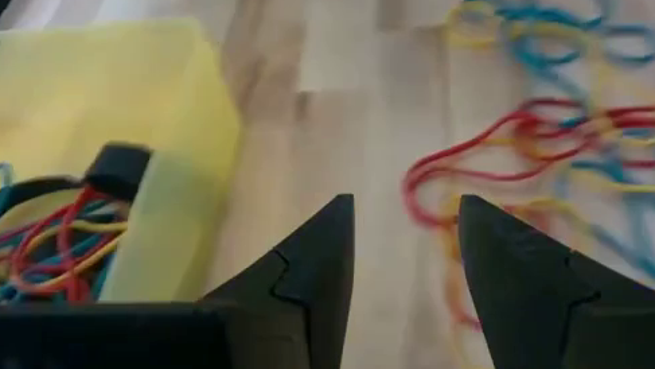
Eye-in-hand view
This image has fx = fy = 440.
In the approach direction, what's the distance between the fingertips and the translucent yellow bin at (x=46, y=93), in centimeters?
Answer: It's 16.2 centimeters.
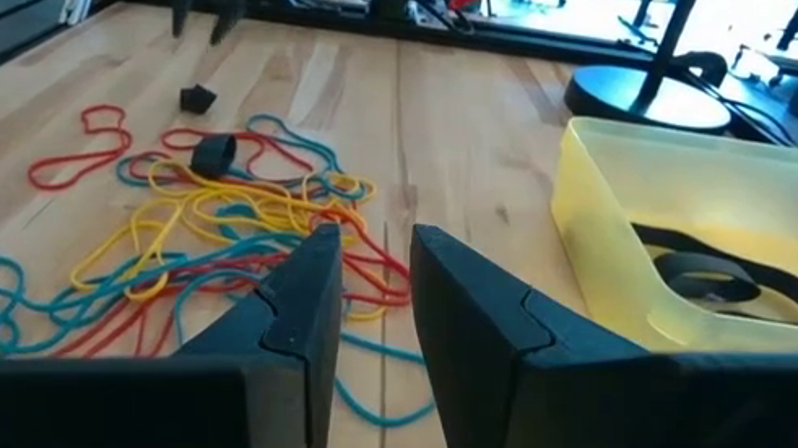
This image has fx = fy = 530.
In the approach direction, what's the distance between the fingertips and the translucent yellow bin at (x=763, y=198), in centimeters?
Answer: It's 25.2 centimeters.
